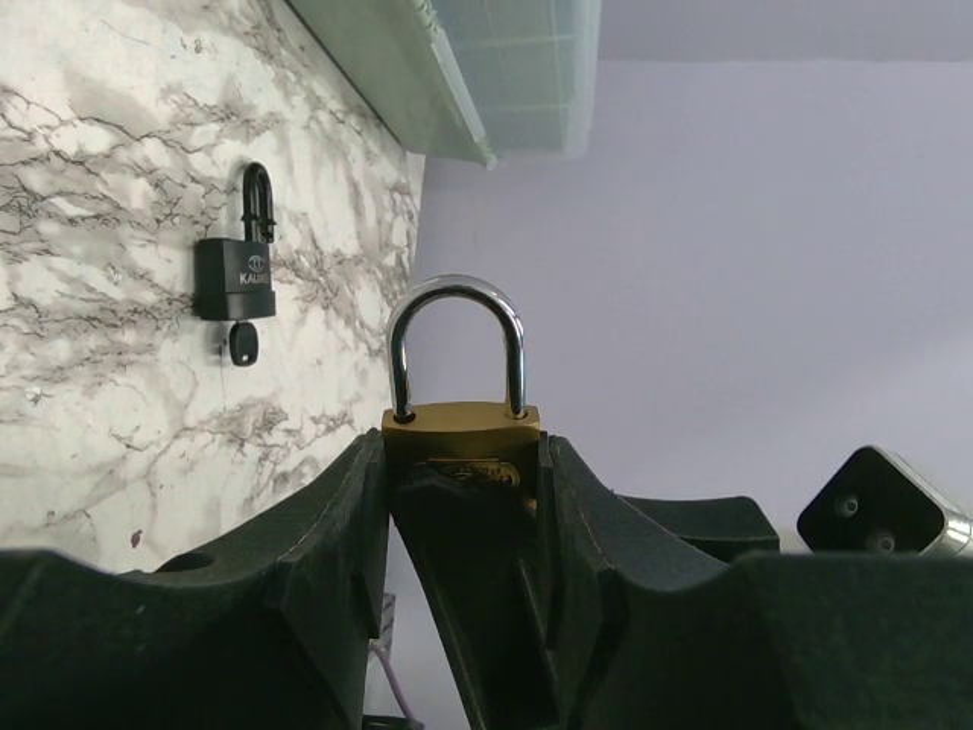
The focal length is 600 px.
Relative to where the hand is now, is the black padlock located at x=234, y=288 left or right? Left.
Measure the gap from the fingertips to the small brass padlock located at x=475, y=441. Around 1.2 centimeters.
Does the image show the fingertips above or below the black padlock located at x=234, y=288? Below.
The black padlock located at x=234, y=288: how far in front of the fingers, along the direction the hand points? Around 18.2 centimeters.
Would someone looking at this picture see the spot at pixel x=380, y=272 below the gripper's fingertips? No.
